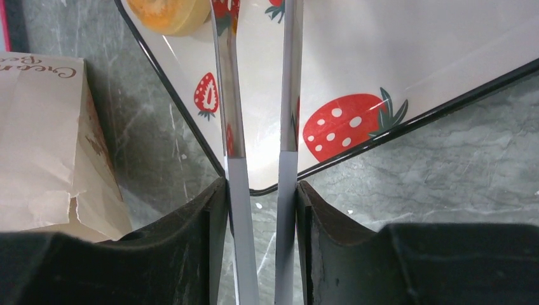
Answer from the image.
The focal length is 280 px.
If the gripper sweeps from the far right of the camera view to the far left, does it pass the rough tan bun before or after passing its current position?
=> after
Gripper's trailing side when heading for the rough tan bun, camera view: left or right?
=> right
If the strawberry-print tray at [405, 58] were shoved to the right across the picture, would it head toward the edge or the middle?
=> the edge
